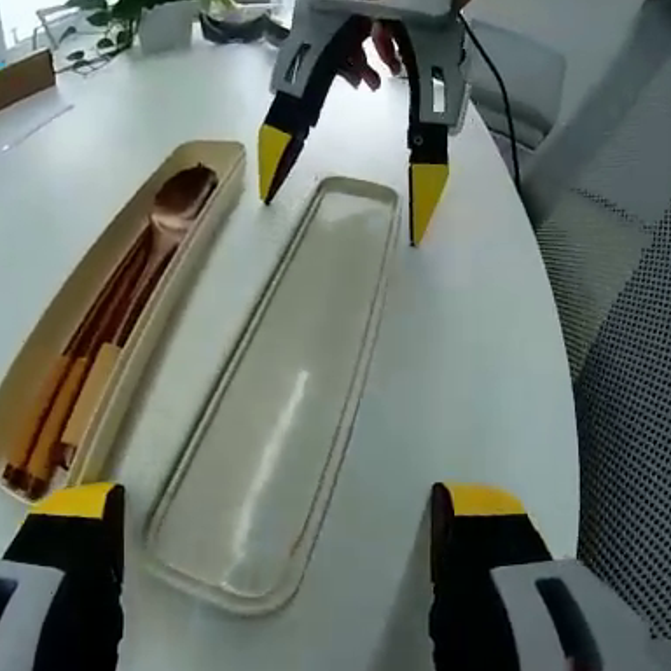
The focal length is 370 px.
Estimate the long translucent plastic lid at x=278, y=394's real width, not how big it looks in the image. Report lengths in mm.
55 mm.

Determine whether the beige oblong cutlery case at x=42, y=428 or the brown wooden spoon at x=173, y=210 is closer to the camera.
The beige oblong cutlery case.

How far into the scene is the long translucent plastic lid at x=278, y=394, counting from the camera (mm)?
144 mm.

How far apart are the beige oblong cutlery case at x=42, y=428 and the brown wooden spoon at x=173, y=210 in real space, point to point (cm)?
13.1 cm.

